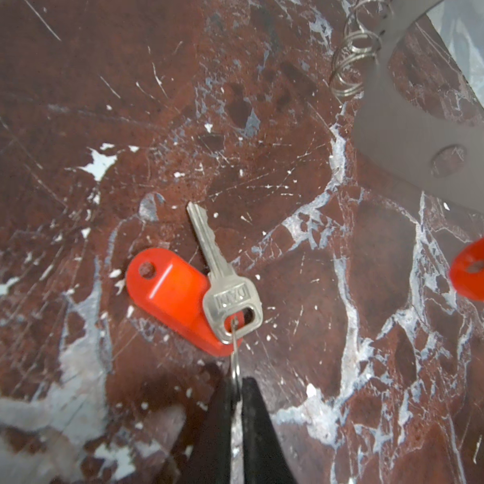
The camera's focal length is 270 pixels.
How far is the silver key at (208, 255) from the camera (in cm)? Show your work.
True size ≈ 5.1 cm
Opposite edges: (187, 210), (245, 334)
Size in pixels = √((245 − 187)² + (334 − 210)²) = 137 px
Distance from the camera = focal length × true size / size in pixels = 270 × 5.1 / 137 = 10.1 cm
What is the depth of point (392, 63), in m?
0.238
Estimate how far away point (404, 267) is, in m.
0.169
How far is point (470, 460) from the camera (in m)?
0.151
